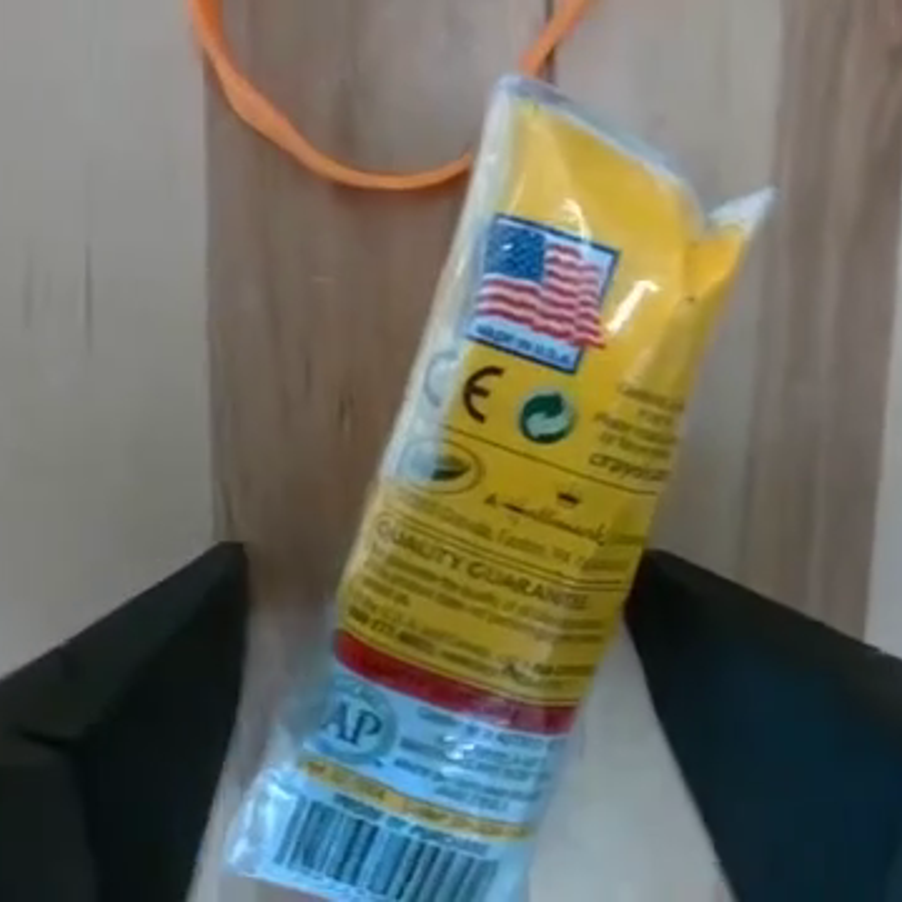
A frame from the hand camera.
For the fingers to point straight at the packet, how much horizontal and vertical travel is needed (centimeters)?

right: 0.7, up: 2.4

